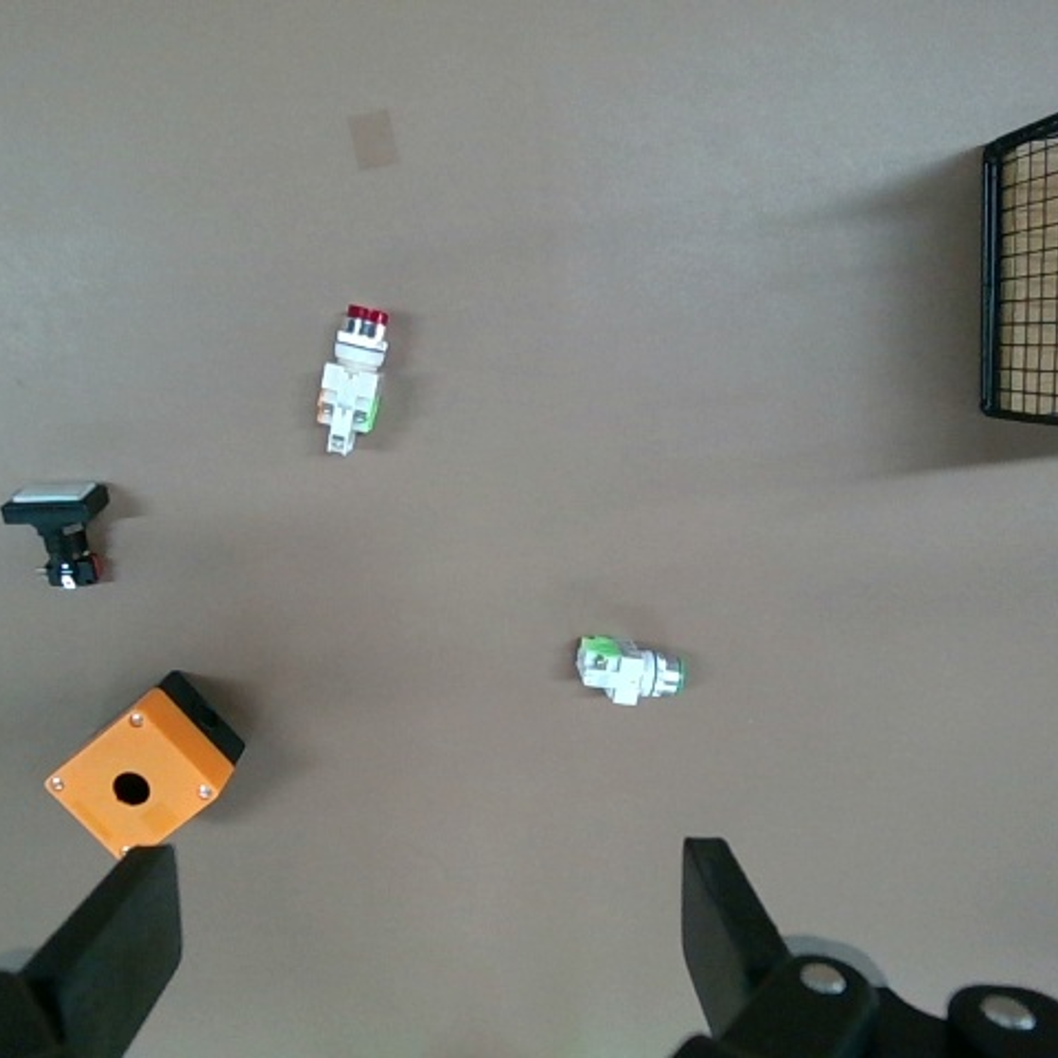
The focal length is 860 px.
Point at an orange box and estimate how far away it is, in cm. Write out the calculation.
Position in the image: (146, 763)
Opposite edges: (111, 725), (191, 819)
Span in the image = √((191 − 111)² + (819 − 725)²) = 123 px
Real span ≈ 7.2 cm
Depth = focal length × real span ÷ span in the image = 860 × 7.2 ÷ 123 = 50.3 cm
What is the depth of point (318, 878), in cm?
58.1
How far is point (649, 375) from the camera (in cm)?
50.8
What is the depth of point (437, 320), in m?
0.499
